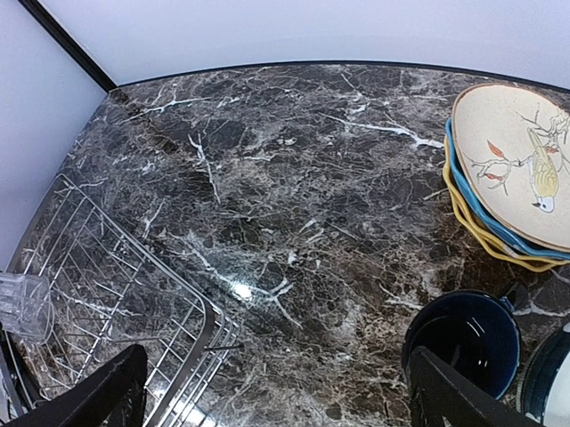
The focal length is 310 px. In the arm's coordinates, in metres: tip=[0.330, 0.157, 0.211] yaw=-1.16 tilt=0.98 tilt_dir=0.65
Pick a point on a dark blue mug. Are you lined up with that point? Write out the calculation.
Dark blue mug: pixel (468, 328)
Where the gripper would land if lowered vertically: (349, 364)
Gap right in the picture ≈ 0.108 m
Gap up in the picture ≈ 0.016 m
Picture right, in the arm's axes = (cos(yaw), sin(yaw)) = (cos(-1.16), sin(-1.16)) = (0.399, -0.917)
Picture up, in the arm's axes = (-sin(yaw), cos(yaw)) = (0.917, 0.399)
Move = gap right × picture right + gap up × picture up = 0.108 × (0.399, -0.917) + 0.016 × (0.917, 0.399) = (0.058, -0.093) m
Target = tip + move = (0.330, 0.157) + (0.058, -0.093) = (0.388, 0.064) m
Length of the move = √(0.058² + (-0.093)²) = 0.110 m
Lined up (within 0.02 m)? 0.110 ≥ 0.02, so no
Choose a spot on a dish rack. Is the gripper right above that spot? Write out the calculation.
Dish rack: pixel (118, 298)
Where the gripper would land if lowered vertically: (349, 364)
Gap right in the picture ≈ -0.321 m
Gap up in the picture ≈ 0.082 m
Picture right, in the arm's axes = (cos(yaw), sin(yaw)) = (cos(-1.16), sin(-1.16)) = (0.399, -0.917)
Picture up, in the arm's axes = (-sin(yaw), cos(yaw)) = (0.917, 0.399)
Move = gap right × picture right + gap up × picture up = -0.321 × (0.399, -0.917) + 0.082 × (0.917, 0.399) = (-0.053, 0.327) m
Target = tip + move = (0.330, 0.157) + (-0.053, 0.327) = (0.277, 0.484) m
Length of the move = √((-0.053)² + 0.327²) = 0.331 m
Lined up (within 0.02 m)? 0.331 ≥ 0.02, so no
